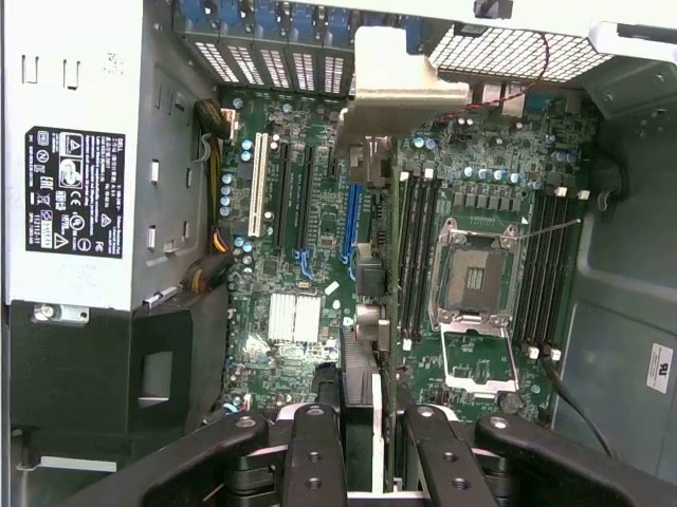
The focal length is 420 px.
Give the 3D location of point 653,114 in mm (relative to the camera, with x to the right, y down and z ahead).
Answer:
(218, -100, 284)

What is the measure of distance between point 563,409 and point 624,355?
93mm

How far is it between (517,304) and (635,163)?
0.15m

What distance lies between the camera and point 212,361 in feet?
1.03

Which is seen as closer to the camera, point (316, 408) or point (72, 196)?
point (316, 408)

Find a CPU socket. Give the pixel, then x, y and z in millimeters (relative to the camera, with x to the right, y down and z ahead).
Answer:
(476, 281), at (125, 20, 373)

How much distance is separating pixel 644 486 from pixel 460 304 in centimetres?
30.2

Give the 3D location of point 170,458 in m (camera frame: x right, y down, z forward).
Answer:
(-0.034, 0.041, 0.085)

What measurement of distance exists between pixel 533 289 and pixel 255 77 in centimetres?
29.9

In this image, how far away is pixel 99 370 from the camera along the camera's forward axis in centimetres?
22.5

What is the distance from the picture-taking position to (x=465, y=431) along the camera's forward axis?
10.6 cm

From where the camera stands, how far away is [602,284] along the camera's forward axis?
343 millimetres

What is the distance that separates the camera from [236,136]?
0.35 meters

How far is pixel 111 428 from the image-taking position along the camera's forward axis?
230 mm

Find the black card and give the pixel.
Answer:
(362,359)

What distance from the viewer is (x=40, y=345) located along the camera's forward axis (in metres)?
0.22

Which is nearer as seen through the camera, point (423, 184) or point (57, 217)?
point (57, 217)

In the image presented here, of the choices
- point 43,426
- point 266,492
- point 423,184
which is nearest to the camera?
point 266,492

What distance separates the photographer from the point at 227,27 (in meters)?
0.24
